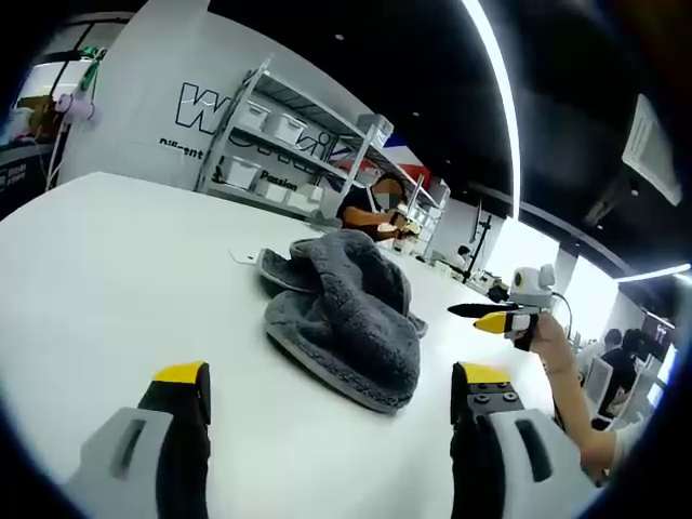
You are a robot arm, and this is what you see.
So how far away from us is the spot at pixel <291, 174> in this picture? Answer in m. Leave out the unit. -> 2.73
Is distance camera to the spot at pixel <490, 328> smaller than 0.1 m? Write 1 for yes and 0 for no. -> 0
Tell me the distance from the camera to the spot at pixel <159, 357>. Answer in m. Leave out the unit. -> 0.11
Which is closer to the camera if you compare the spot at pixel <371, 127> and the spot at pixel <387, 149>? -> spot at pixel <371, 127>
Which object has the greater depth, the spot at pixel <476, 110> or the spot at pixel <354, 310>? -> spot at pixel <476, 110>
